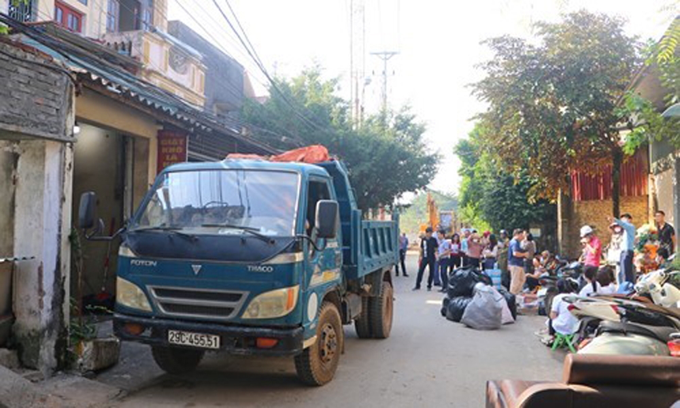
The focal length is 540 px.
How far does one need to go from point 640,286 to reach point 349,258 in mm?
3649

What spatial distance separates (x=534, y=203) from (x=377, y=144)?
6.21 metres

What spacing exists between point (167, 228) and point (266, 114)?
49.4 ft

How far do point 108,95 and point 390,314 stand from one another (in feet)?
16.8

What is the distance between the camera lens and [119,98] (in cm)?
738

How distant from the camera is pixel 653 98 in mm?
10938

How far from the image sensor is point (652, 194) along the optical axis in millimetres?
13180

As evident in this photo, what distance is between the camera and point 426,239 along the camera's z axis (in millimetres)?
14461

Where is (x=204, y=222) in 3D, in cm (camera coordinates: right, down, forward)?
(-126, 17, 507)

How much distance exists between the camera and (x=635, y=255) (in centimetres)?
991

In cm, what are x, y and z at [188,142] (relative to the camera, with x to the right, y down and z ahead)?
(-277, -113, 996)

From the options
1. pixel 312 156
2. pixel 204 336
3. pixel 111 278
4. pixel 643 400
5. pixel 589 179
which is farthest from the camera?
pixel 589 179

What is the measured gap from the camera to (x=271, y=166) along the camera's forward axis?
18.2 ft

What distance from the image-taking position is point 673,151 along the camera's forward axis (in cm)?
1061

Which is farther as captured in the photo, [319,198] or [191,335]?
[319,198]

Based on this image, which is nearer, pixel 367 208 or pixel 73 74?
pixel 73 74

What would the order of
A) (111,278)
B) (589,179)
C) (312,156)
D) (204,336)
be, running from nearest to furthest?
1. (204,336)
2. (312,156)
3. (111,278)
4. (589,179)

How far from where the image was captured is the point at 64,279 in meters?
5.45

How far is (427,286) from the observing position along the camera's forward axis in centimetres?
1499

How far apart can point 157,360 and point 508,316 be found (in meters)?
6.21

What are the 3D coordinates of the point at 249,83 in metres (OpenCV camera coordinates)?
(-4.74, -6.31, 28.45)

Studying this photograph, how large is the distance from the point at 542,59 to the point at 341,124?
7.52m

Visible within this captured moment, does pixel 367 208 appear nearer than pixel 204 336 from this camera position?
No
